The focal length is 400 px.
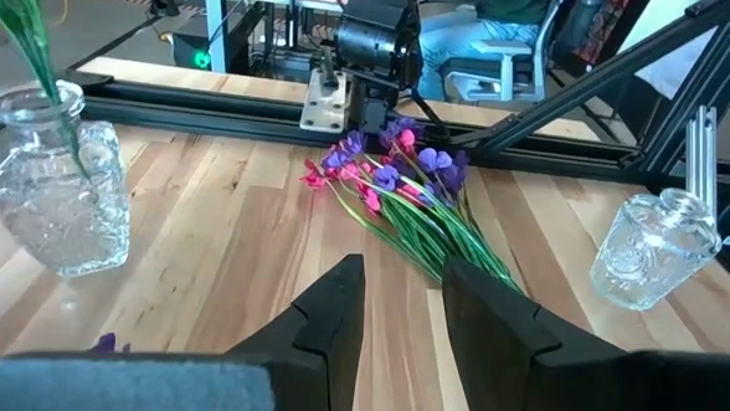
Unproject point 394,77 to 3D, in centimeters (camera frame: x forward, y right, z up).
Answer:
(42.1, 3.1, 13.4)

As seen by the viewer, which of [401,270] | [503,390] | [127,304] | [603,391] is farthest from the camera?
[401,270]

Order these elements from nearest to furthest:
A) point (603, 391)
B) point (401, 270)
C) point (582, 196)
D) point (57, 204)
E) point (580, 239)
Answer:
point (603, 391)
point (57, 204)
point (401, 270)
point (580, 239)
point (582, 196)

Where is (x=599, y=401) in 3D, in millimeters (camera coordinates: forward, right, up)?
(45, 27, -22)

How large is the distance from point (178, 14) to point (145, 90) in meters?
3.67

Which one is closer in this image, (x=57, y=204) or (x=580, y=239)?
(x=57, y=204)

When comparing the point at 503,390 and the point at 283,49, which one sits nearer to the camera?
the point at 503,390

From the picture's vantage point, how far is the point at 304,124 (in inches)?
18.39

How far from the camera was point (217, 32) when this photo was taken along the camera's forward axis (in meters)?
1.48

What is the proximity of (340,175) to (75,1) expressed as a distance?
13.930 ft

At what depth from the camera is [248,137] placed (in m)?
0.47

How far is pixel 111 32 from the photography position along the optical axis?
9.855 feet

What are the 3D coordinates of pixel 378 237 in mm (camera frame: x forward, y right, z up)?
(364, 12, -29)

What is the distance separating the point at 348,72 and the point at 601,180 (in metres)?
0.34

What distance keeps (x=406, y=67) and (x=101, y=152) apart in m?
0.28

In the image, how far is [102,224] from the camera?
259 mm

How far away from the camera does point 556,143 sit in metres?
0.53

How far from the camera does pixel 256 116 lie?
503 millimetres

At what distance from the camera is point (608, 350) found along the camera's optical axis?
0.06 m

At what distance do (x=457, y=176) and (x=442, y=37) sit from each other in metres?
1.60

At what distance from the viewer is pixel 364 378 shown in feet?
0.84

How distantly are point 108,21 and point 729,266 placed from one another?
12.968 ft

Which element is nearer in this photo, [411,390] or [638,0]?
[411,390]
